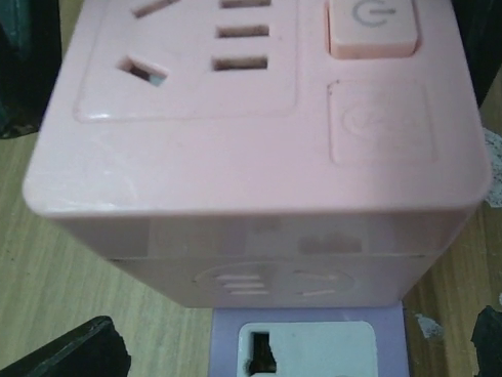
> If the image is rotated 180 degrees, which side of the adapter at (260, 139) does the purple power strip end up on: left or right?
left
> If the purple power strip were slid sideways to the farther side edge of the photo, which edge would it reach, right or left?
left
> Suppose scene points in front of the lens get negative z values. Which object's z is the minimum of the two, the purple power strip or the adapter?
the purple power strip
